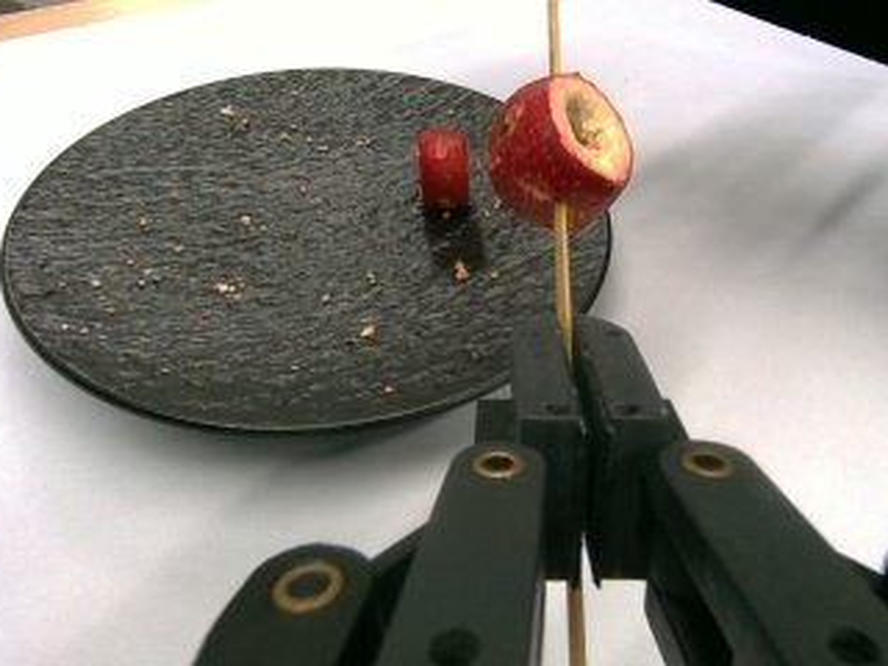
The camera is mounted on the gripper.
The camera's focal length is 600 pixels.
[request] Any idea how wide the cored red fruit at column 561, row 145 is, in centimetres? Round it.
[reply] 3 centimetres
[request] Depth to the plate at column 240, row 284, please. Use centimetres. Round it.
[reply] 21 centimetres
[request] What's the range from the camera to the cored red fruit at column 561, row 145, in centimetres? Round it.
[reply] 10 centimetres
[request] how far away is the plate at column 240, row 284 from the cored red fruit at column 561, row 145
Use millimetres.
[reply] 148 millimetres
